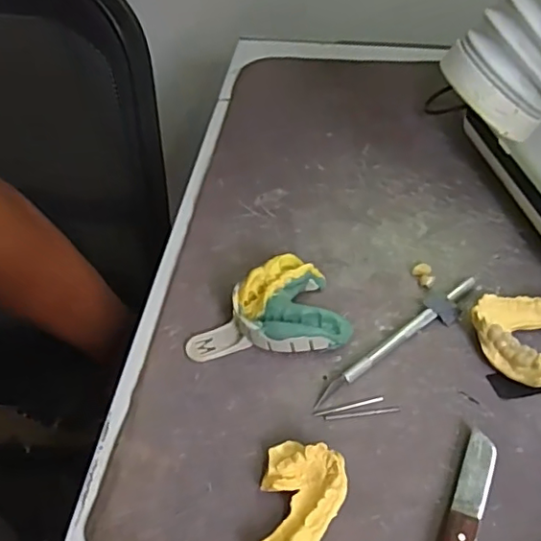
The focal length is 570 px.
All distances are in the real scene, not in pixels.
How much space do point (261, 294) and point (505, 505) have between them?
190mm

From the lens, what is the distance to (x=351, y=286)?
0.393 metres

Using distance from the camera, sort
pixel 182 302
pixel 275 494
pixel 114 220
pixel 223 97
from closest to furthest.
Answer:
pixel 275 494 < pixel 182 302 < pixel 223 97 < pixel 114 220

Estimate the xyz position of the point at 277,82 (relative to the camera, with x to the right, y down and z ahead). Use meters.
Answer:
(0.012, -0.163, 0.578)

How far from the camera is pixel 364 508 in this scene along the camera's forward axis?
0.923 ft

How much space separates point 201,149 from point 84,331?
0.588ft

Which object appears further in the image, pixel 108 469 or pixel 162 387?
pixel 162 387

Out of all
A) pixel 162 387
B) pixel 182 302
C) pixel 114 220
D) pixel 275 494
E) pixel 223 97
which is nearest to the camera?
pixel 275 494

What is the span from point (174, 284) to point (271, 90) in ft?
0.795

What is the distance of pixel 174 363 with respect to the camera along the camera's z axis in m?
0.366

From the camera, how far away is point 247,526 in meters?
0.284

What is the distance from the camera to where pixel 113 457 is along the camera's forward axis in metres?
0.323

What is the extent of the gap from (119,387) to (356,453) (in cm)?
15.2

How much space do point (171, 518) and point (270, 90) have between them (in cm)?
40.1

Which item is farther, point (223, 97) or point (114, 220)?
point (114, 220)

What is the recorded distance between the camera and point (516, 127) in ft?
1.018

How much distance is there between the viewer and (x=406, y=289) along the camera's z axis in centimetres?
38.4

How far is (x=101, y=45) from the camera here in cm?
64.5

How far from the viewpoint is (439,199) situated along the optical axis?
44.3cm

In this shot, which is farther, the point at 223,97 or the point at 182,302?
the point at 223,97

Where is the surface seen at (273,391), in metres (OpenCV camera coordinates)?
(0.003, 0.074, 0.340)

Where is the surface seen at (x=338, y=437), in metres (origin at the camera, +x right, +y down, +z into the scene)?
(0.039, 0.096, 0.314)

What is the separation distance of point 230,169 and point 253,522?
29.1cm
